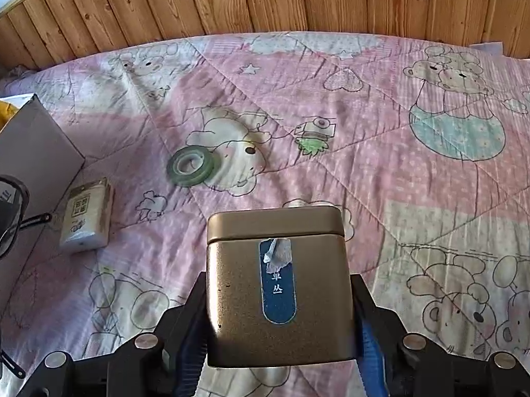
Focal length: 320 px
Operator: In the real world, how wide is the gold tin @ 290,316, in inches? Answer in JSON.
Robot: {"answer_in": 1.7}
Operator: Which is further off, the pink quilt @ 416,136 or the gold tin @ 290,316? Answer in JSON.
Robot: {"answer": "pink quilt"}
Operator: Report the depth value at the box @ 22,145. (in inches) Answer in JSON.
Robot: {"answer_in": 10.2}
